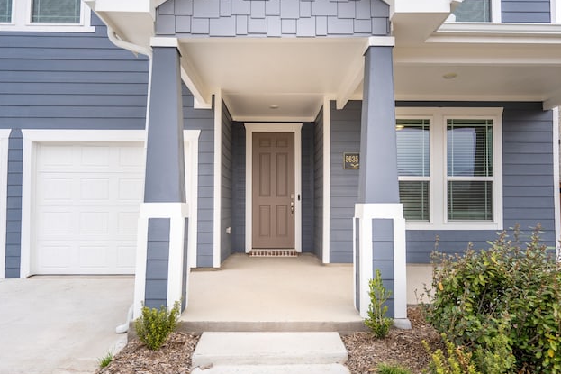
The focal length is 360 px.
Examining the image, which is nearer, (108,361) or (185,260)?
(108,361)

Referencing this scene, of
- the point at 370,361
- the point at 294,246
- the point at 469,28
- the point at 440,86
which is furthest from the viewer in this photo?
the point at 294,246

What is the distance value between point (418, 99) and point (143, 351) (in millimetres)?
4537

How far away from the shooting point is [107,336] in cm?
282

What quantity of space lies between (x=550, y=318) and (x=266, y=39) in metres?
2.71

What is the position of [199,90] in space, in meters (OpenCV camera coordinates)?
(-0.96, -1.14, 4.23)

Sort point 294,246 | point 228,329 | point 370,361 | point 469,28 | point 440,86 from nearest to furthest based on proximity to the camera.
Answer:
point 370,361 < point 228,329 < point 469,28 < point 440,86 < point 294,246

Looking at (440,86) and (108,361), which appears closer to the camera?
(108,361)

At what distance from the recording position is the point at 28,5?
4.74 m

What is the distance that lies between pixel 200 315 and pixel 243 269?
5.97ft

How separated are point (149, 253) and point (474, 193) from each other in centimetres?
439

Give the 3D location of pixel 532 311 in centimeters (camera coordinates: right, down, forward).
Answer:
(137, 67, 193)

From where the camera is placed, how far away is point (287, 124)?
19.9 ft

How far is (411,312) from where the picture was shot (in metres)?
3.05

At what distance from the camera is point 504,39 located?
328 centimetres

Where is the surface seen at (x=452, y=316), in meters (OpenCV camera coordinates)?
(1.05, 0.79, 2.19)

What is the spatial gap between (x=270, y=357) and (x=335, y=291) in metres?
1.37

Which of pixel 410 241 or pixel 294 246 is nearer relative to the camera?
pixel 410 241

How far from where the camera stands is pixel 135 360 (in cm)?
233

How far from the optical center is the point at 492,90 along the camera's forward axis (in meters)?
4.76

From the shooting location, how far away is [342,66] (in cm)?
373

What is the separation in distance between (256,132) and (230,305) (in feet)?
11.8

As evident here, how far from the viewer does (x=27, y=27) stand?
15.5ft
